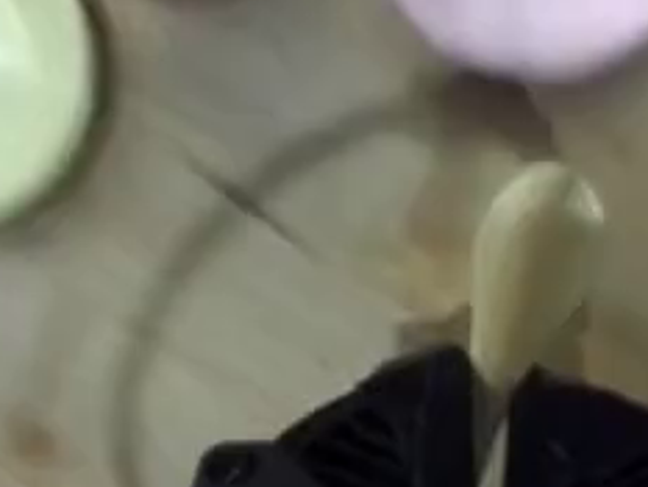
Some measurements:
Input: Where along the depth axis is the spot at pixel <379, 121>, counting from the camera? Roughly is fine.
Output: Approx. 25 cm
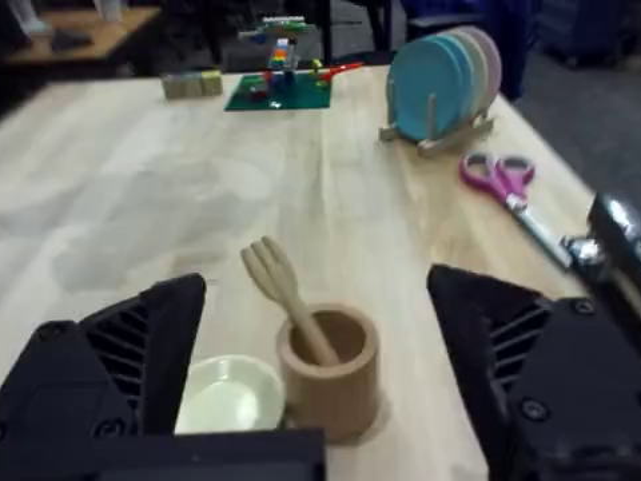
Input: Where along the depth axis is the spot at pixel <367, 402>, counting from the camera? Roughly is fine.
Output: Approx. 28 cm
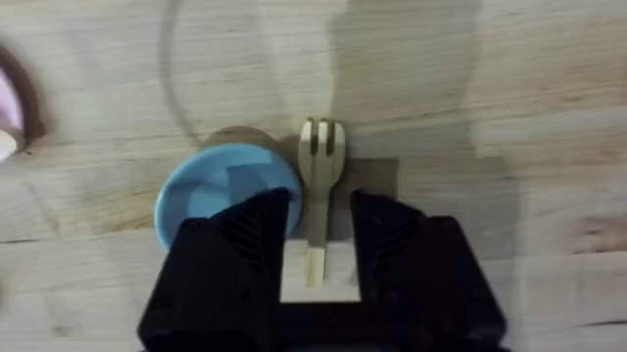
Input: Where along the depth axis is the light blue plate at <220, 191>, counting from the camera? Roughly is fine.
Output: Approx. 21 cm
